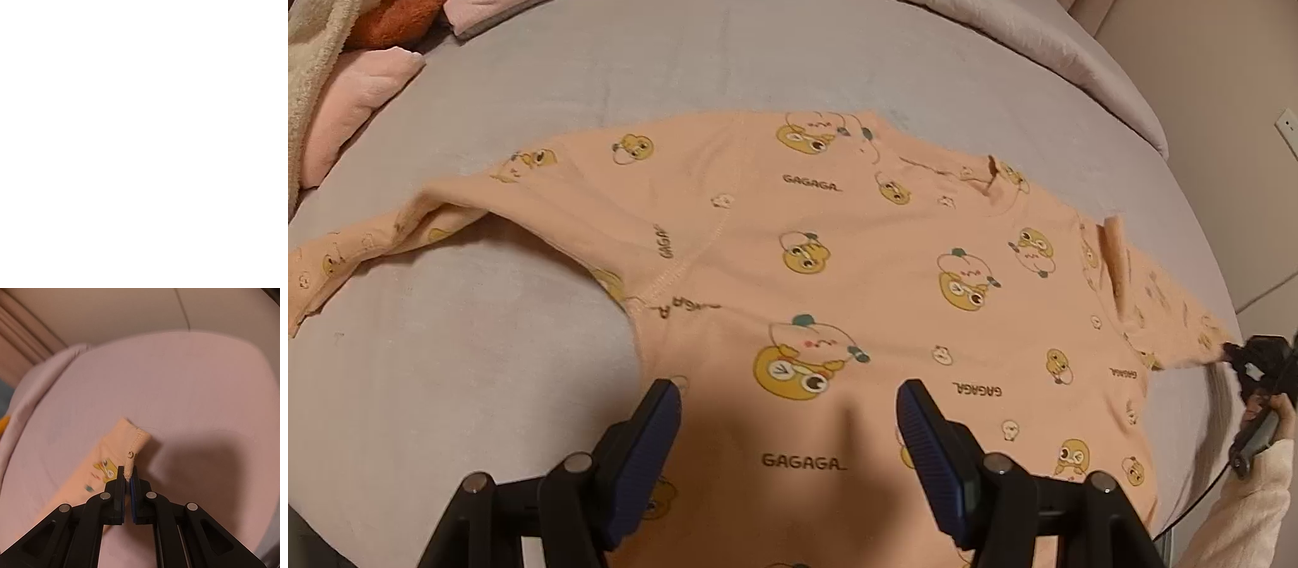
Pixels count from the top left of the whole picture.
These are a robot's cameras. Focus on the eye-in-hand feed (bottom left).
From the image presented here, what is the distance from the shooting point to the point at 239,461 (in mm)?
94

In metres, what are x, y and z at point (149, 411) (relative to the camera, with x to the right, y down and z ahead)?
(0.011, -0.020, 0.157)

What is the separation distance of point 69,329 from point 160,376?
3.950ft

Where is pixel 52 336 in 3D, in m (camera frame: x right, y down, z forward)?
(-0.836, -0.946, 0.873)

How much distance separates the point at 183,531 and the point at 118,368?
265 millimetres

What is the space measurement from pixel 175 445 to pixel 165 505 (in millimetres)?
69

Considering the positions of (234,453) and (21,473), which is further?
(21,473)

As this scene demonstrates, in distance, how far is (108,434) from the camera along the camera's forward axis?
0.163 metres

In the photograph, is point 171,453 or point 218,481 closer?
point 218,481

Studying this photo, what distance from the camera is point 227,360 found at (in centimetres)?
14.7

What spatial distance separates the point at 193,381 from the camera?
15.2cm

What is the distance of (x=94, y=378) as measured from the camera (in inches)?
10.47

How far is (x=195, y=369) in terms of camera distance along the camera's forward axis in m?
0.160

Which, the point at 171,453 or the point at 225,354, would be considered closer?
the point at 171,453

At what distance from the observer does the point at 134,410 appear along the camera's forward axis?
0.168 meters

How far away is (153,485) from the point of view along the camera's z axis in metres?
0.117

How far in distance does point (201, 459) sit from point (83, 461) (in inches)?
5.53
